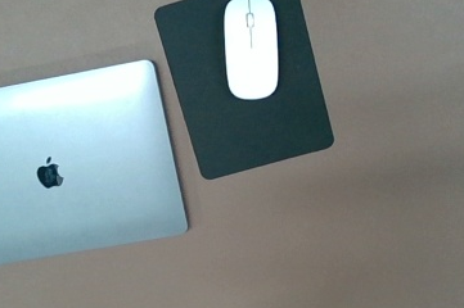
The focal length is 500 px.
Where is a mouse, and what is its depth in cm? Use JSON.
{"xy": [249, 22], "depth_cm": 54.2}
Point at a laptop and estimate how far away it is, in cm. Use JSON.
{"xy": [55, 166], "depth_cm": 59.8}
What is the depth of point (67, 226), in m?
0.616
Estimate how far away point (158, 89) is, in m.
0.578
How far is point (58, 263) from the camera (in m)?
0.633
